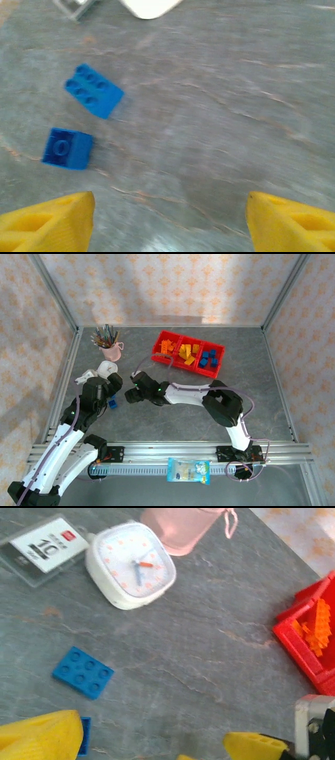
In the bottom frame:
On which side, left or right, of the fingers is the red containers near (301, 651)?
The side of the gripper that the red containers near (301, 651) is on is the right.
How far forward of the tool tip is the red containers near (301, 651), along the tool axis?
The red containers near (301, 651) lies ahead of the gripper tips, along the gripper axis, by 10.9 in.
